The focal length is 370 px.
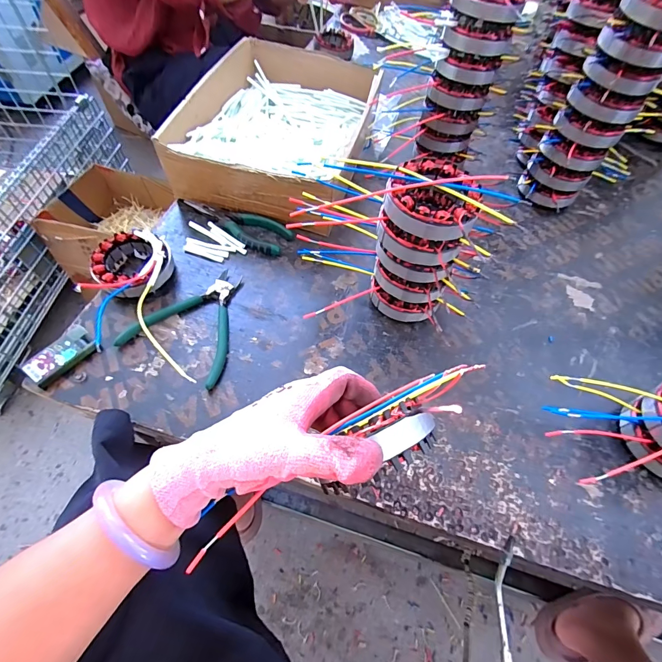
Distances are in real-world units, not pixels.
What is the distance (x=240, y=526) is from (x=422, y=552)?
1.086 feet

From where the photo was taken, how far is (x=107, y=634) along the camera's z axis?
0.824 ft

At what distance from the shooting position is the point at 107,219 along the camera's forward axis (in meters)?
1.003

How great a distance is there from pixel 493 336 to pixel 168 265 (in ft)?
1.311

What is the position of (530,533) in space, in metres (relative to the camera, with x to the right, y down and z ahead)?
(0.178, 0.181, 0.330)

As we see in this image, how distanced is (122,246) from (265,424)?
1.111 ft

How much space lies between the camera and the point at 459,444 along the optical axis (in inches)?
14.64

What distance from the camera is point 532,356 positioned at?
434 mm

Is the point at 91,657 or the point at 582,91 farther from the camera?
the point at 582,91

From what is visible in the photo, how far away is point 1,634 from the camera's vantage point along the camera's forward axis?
205mm

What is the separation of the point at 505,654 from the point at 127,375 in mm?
398

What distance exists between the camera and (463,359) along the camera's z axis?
425 mm

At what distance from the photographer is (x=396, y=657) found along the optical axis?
70.4 cm

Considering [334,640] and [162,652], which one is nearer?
[162,652]

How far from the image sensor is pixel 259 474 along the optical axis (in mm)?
217

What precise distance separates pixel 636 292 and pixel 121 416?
2.088 ft

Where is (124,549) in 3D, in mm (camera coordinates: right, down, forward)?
(-125, 132, 224)

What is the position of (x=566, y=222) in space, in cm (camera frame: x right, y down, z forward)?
(36.4, -16.8, 57.2)

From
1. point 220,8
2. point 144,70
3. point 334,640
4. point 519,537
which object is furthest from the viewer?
point 144,70

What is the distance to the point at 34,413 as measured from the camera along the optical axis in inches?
35.50

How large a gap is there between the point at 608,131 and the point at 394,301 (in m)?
0.369

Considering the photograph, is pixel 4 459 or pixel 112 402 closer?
pixel 112 402

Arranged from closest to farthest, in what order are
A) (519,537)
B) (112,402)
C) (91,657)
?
(91,657) → (519,537) → (112,402)
